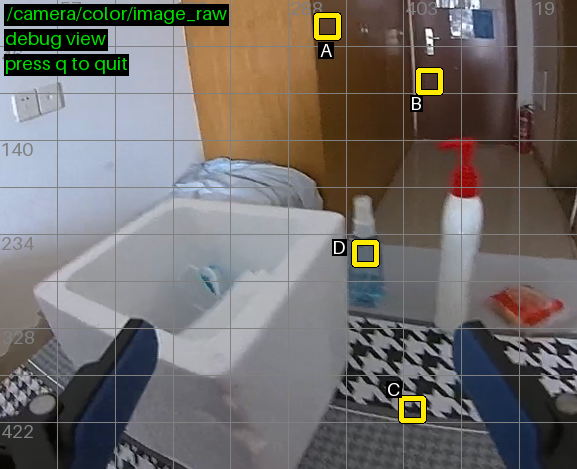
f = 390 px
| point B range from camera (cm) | 332 |
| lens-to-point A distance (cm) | 136 |
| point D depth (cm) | 41 |
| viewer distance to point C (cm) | 30 |
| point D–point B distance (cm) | 350 |
